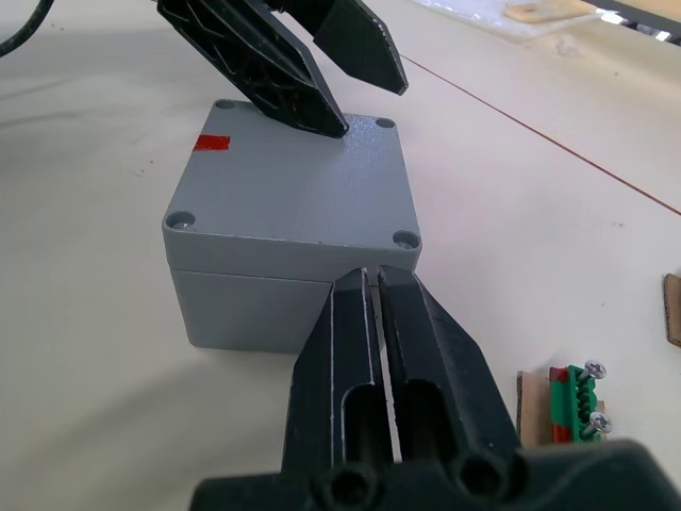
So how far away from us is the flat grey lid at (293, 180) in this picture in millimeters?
121 millimetres.
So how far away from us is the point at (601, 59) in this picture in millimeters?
450 millimetres.
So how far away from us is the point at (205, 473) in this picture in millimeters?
113 millimetres.
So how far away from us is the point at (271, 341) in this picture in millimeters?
130 millimetres.
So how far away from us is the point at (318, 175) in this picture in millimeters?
125 millimetres.
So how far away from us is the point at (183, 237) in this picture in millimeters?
99 millimetres.
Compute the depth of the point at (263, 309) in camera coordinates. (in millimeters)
117 millimetres.
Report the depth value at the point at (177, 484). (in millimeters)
110 millimetres.
